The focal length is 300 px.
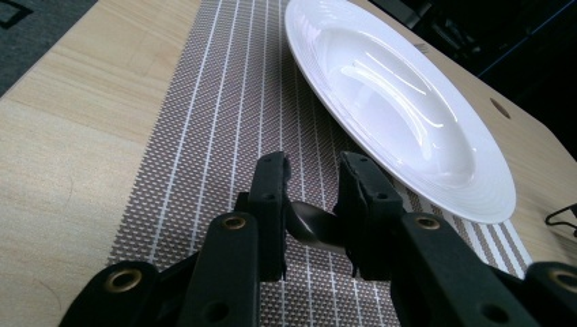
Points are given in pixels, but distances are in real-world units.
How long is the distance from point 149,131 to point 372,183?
0.096 m

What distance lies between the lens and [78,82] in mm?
122

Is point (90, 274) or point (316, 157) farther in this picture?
point (316, 157)

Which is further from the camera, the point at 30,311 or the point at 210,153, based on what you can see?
the point at 210,153

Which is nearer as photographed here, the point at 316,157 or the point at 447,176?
the point at 316,157

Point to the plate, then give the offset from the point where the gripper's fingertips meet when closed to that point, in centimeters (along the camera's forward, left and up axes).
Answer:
(402,102), offset (16.1, -9.6, 6.4)

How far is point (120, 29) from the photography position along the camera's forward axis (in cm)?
15.2

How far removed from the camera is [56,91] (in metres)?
0.115

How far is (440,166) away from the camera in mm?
231

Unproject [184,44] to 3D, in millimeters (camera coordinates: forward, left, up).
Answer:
(172, 61, 70)

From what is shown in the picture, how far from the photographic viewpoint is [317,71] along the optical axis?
0.185 meters

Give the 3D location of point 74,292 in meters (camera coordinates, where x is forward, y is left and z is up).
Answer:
(0.084, 0.061, -0.037)

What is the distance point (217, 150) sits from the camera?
0.139 meters

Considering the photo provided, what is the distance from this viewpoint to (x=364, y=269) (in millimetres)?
81

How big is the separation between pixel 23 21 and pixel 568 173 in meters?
1.378

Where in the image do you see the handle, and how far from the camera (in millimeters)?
(315,230), 94 millimeters

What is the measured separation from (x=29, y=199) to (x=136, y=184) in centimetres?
3.1

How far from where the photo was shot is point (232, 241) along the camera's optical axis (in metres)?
0.064
